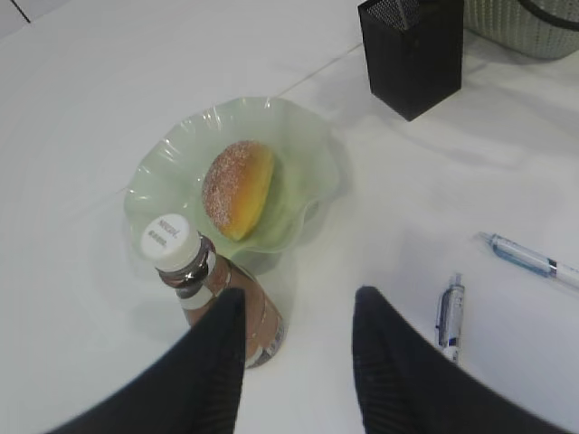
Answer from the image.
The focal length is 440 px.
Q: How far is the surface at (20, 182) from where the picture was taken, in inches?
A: 23.9 inches.
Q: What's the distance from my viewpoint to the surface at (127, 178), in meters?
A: I'd estimate 0.554 meters.
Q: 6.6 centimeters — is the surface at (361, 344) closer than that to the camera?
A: no
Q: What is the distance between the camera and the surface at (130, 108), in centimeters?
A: Close to 64.2 centimeters.
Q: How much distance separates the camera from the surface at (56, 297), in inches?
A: About 18.6 inches from the camera.
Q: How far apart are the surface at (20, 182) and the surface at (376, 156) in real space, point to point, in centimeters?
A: About 47.8 centimeters apart.
